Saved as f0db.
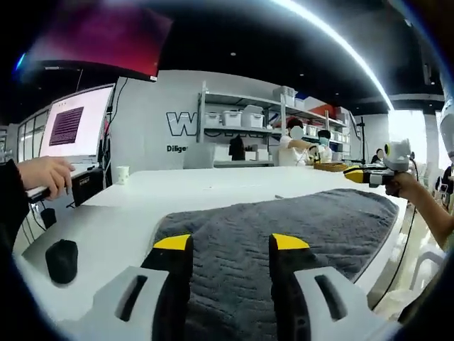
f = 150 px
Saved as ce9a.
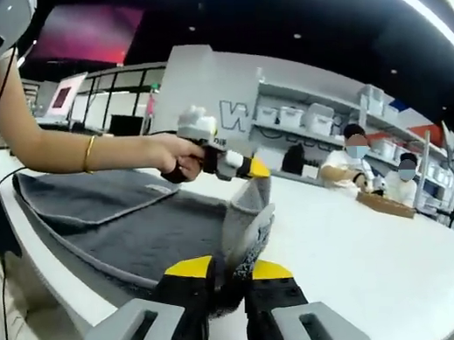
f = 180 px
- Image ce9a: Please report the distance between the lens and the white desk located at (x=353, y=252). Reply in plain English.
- 243mm from the camera.
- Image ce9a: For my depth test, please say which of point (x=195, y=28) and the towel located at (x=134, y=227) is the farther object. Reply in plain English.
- It's point (x=195, y=28).
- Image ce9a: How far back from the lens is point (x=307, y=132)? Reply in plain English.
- I'd estimate 2105mm.
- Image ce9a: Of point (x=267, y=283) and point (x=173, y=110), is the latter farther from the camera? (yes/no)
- yes
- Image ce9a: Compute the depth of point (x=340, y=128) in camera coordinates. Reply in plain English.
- Point (x=340, y=128) sits about 2582mm away.
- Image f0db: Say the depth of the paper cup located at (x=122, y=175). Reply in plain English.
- The paper cup located at (x=122, y=175) sits about 585mm away.
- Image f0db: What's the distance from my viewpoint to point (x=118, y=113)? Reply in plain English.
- It's 2042mm away.
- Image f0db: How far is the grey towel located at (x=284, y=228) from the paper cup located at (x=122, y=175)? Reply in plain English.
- Somewhere around 703mm.
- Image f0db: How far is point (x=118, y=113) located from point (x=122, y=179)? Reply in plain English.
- It comes to 2356mm.
